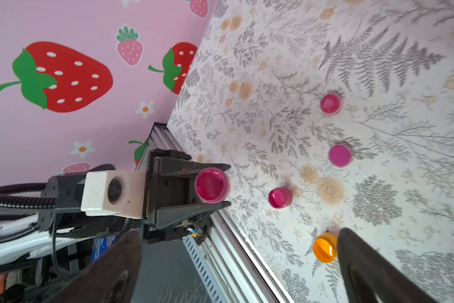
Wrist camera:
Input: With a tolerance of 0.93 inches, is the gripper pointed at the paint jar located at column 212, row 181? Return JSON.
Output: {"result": false}
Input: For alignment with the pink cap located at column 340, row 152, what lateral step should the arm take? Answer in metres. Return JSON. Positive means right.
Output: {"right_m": 0.156}
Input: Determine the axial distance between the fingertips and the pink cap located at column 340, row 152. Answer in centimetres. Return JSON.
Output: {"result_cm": 19.8}
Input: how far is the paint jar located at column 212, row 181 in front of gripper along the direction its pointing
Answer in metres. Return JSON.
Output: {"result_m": 0.088}
